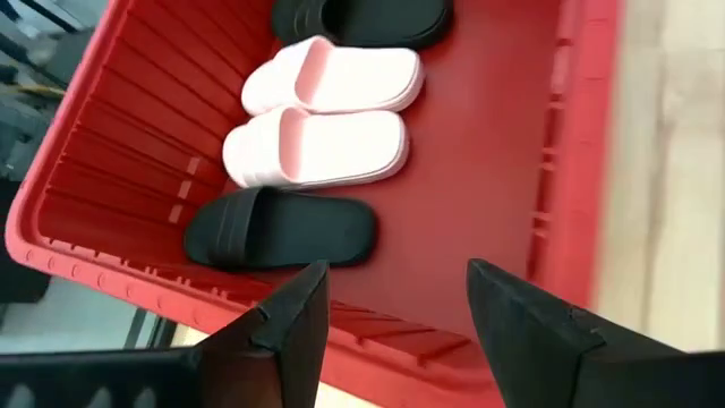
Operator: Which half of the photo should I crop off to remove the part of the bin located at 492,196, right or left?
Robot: right
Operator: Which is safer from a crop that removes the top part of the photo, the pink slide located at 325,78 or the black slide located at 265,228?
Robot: the black slide
